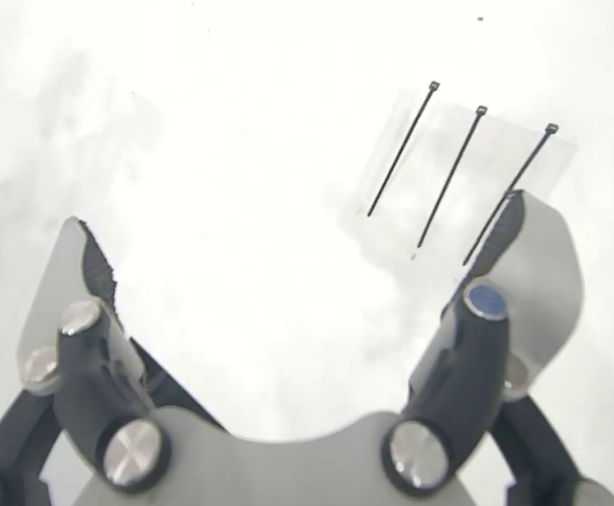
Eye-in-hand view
Guess how far the spot at pixel (285, 332) is from the lens.
A: 19.0 cm
B: 30.0 cm
-> B: 30.0 cm
As seen in the photo, which lies farther from the camera: the spot at pixel (53, 209) or the spot at pixel (345, 73)?
A: the spot at pixel (53, 209)
B: the spot at pixel (345, 73)
-> A: the spot at pixel (53, 209)
What's the spatial distance between the spot at pixel (590, 16) and the spot at pixel (417, 322)?
A: 20.8 cm
B: 48.3 cm
C: 31.7 cm
-> A: 20.8 cm
What's the distance from my viewpoint to the spot at pixel (218, 141)?
A: 16.5 cm
B: 28.8 cm
-> B: 28.8 cm
